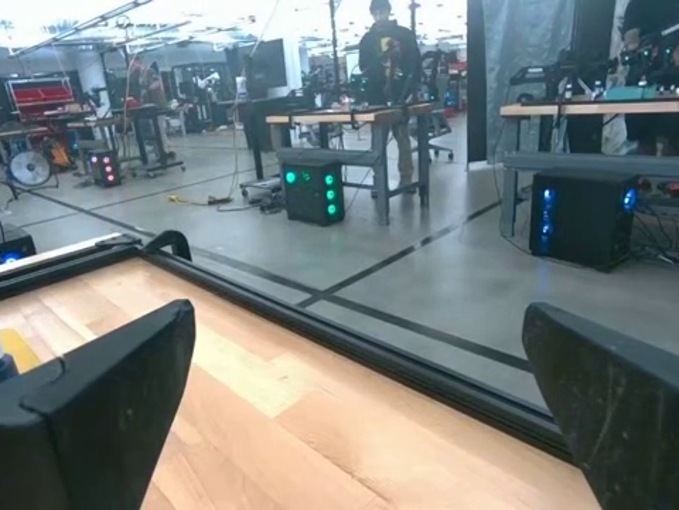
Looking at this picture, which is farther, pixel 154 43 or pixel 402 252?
pixel 154 43

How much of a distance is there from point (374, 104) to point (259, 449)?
318.6cm

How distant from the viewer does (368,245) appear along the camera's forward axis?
301.2 centimetres

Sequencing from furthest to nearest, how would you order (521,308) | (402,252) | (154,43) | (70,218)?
(154,43) > (70,218) > (402,252) > (521,308)

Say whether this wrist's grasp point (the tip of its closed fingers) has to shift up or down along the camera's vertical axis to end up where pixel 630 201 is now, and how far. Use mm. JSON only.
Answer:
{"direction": "up", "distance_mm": 288}

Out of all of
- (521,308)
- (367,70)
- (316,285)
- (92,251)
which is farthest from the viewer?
(367,70)

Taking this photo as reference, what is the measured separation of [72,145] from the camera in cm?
488.9

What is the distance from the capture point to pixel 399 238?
10.200 ft

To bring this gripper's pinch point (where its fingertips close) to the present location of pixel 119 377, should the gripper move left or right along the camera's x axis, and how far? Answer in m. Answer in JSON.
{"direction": "left", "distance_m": 0.041}

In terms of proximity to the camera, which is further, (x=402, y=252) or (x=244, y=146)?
(x=244, y=146)

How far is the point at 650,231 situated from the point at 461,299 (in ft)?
4.381

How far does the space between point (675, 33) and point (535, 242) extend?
1.286 m

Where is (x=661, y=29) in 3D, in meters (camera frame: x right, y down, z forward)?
(1.821, -1.278, 2.648)

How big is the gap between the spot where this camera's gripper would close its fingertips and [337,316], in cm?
208.5

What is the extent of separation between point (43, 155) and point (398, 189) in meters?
3.855

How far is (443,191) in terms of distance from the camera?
4.072 meters

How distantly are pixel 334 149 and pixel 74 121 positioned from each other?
304.7 cm

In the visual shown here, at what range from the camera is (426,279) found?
2475 mm

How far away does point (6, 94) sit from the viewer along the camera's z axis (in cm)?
431.9

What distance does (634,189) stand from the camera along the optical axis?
2.357 meters

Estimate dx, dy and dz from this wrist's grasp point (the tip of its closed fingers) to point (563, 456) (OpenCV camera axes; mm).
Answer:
(138, 111, 187)

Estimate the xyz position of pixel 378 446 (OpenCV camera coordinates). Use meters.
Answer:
(0.027, 0.135, 0.322)

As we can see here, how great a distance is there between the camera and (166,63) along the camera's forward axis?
4.812 m

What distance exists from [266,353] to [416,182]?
342.8 cm

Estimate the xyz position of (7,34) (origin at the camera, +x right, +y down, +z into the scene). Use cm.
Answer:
(-318.7, -211.5, 422.1)

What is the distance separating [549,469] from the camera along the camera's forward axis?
29.1 centimetres
